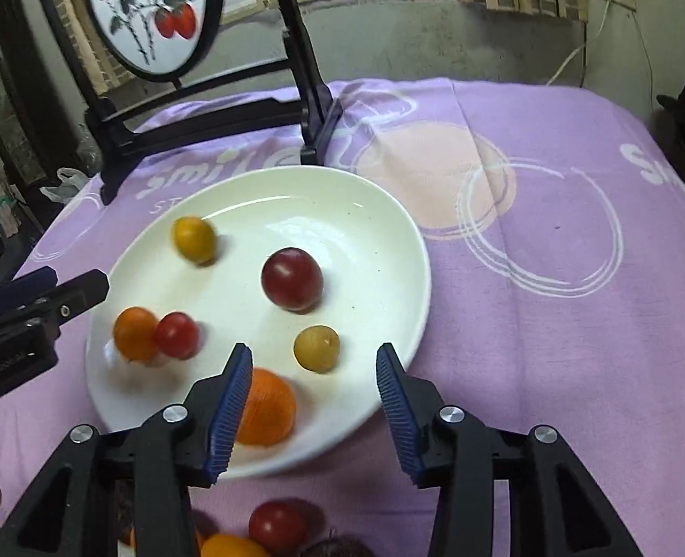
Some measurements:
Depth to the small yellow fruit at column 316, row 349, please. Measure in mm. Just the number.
173
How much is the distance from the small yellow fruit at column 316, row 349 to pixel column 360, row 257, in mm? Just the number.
85
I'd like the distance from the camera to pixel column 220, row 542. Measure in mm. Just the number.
107
